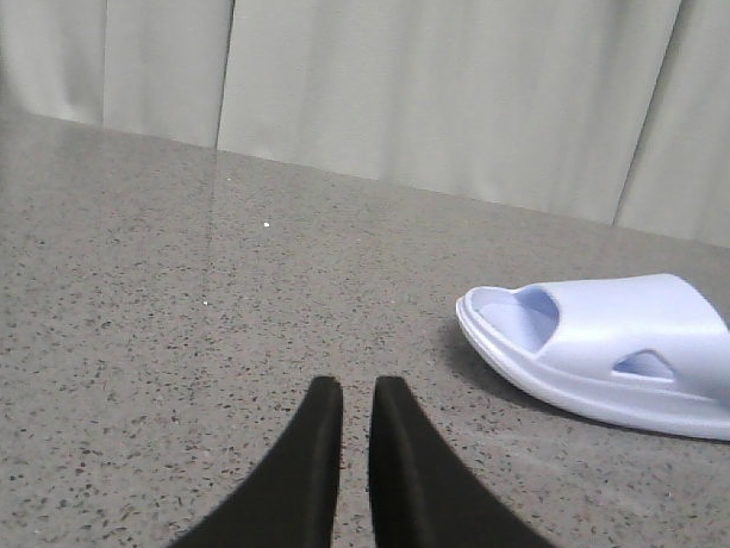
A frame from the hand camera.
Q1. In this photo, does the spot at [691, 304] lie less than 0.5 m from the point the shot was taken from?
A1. Yes.

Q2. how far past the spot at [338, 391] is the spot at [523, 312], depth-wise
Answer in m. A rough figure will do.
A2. 0.24 m.

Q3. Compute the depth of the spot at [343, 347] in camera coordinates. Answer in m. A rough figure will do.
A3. 0.31 m.

